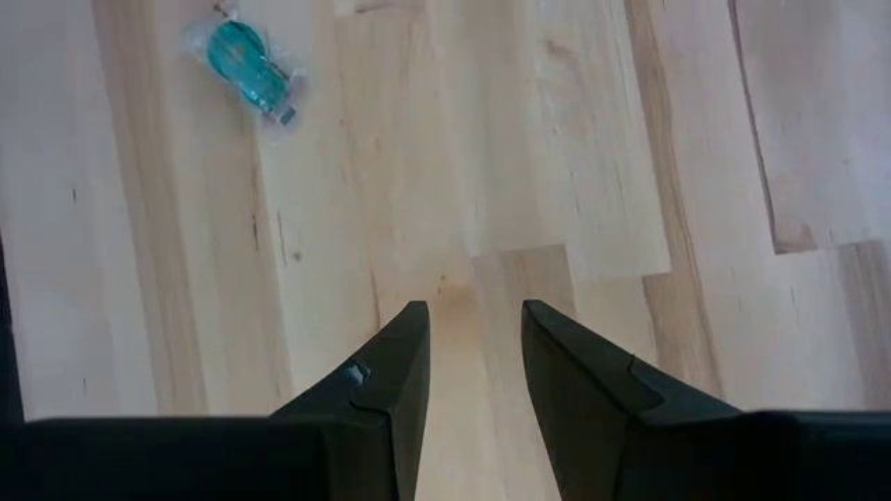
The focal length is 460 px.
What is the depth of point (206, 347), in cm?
21.6
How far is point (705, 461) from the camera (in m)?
0.046
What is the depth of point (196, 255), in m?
0.217
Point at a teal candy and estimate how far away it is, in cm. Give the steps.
Location: (242, 64)
Edge pixels: (215, 30), (285, 100)
Apparent span = sqrt((285 - 215)**2 + (100 - 30)**2) = 99 px
True span ~ 4.4 cm
Distance from the camera = focal length * true span / apparent span = 460 * 4.4 / 99 = 20.4 cm
